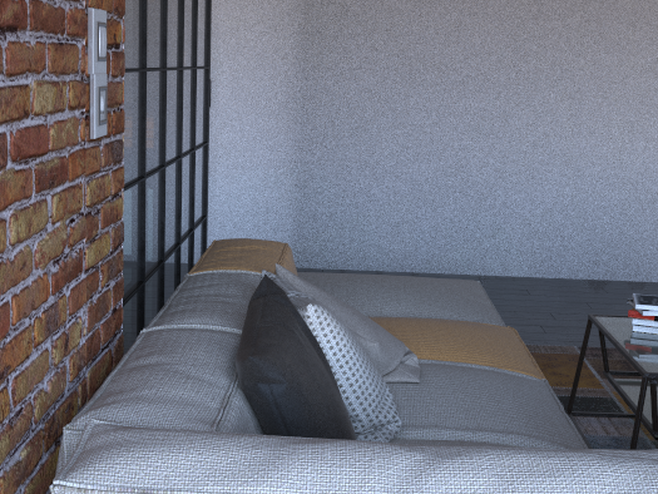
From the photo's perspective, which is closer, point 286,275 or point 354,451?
point 354,451

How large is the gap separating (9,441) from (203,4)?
3911mm

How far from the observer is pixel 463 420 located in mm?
2661

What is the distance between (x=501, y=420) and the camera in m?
2.69

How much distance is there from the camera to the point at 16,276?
5.91 feet

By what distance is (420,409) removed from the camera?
2714mm

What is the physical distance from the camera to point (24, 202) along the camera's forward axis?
1846mm

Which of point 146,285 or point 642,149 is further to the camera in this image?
point 642,149

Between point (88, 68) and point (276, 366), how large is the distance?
0.70 meters

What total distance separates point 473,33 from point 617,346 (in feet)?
11.4

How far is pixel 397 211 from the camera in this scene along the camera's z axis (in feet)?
22.1

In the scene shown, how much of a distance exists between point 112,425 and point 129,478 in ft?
0.67

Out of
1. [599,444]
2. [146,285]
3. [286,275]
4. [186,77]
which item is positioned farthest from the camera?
[186,77]

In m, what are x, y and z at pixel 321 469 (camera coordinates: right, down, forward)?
(-0.01, 0.33, 1.64)

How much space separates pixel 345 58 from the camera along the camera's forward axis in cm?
659

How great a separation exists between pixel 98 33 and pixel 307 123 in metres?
4.44

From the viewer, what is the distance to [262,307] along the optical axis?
94.5 inches

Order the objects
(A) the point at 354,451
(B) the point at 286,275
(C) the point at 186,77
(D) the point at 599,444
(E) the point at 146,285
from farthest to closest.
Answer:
(C) the point at 186,77 > (E) the point at 146,285 > (D) the point at 599,444 > (B) the point at 286,275 > (A) the point at 354,451

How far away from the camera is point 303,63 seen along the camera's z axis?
21.7ft

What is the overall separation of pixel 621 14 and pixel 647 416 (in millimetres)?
3692

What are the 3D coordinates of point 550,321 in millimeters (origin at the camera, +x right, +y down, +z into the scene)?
(1128, 379, 5598)

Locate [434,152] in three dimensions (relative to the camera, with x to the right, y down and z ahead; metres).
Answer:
(0.63, -0.57, 6.67)

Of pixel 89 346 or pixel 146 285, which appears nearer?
pixel 89 346
